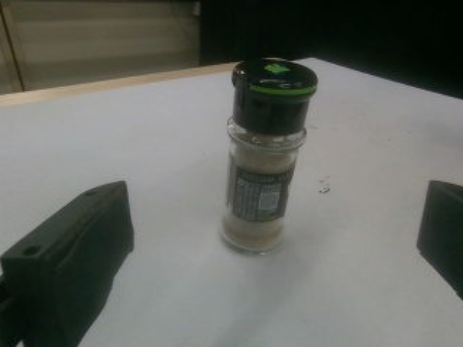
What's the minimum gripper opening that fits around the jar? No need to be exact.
about 0.04 m

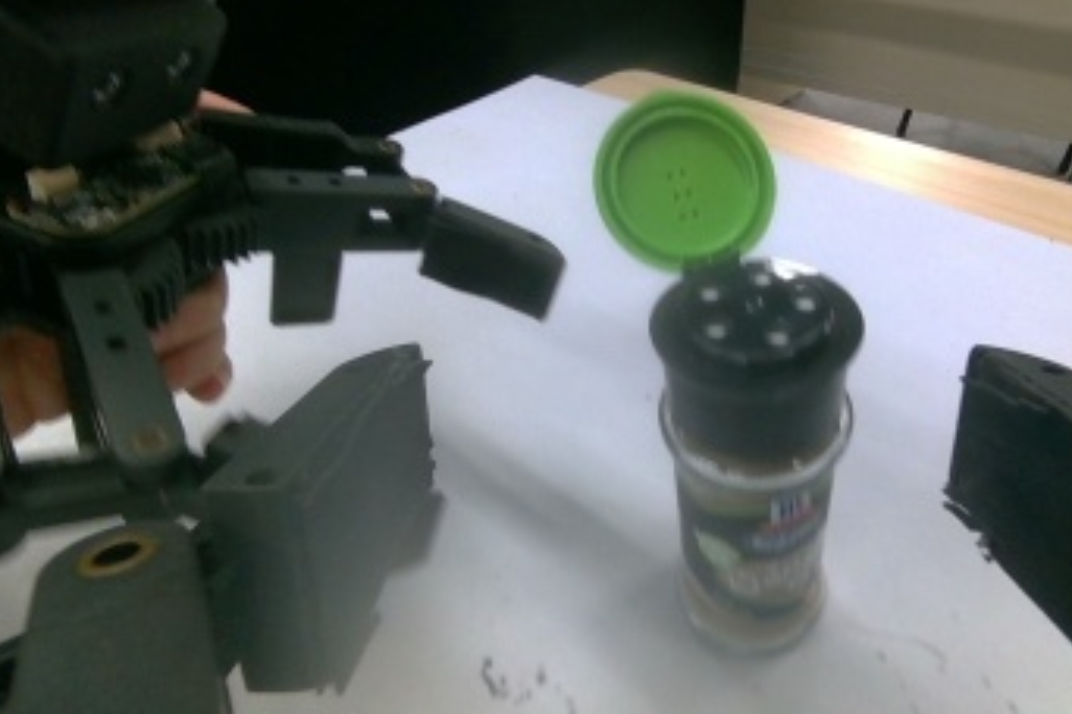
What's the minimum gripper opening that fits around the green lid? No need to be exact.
about 0.04 m

